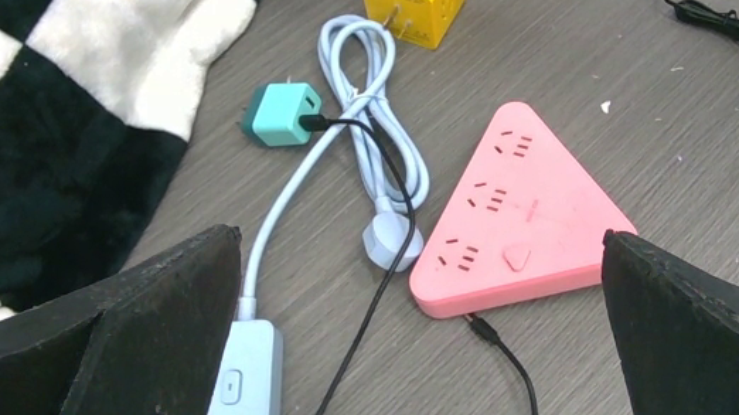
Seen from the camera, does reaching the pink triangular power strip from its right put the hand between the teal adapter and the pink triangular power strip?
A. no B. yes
A
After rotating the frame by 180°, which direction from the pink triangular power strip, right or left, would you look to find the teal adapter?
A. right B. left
A
